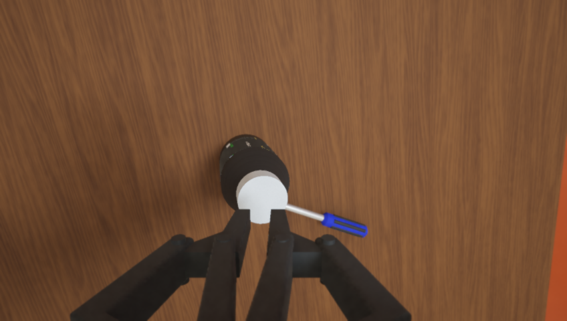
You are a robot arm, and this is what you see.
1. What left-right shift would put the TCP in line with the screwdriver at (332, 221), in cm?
That's 5.8 cm right.
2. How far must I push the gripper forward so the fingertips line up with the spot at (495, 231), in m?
About 0.215 m.
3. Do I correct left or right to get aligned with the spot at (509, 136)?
Easy: right.
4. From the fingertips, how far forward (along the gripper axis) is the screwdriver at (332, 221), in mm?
Something like 156 mm.
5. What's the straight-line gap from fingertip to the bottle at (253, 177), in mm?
Close to 51 mm.
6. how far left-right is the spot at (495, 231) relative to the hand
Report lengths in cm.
My estimate is 26.6 cm right.
